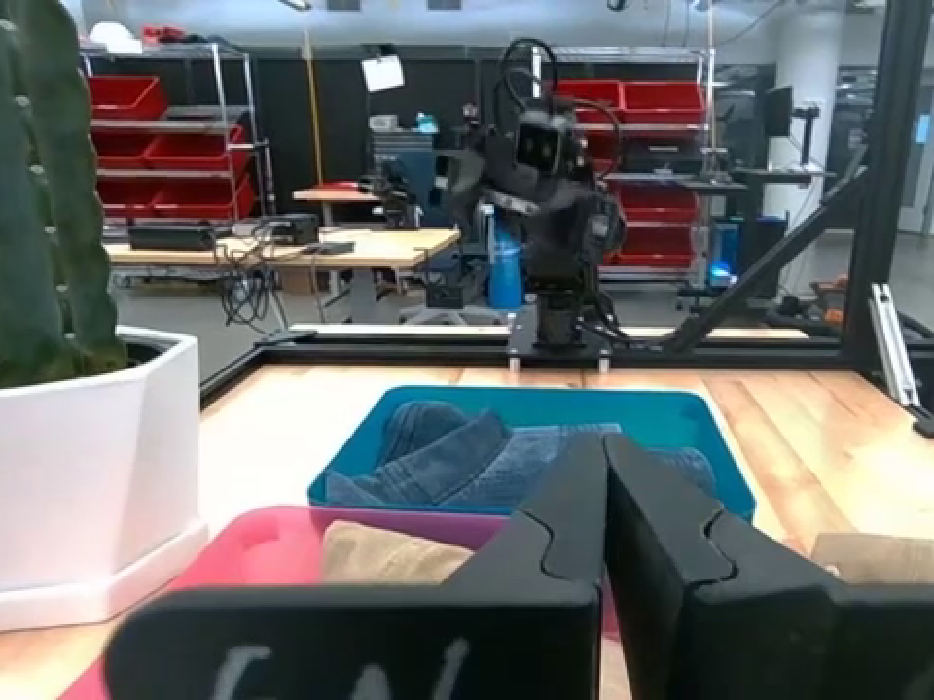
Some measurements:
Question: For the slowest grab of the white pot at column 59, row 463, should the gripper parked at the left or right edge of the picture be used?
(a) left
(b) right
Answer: (b)

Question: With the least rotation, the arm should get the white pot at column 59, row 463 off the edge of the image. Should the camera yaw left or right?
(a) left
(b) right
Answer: (b)

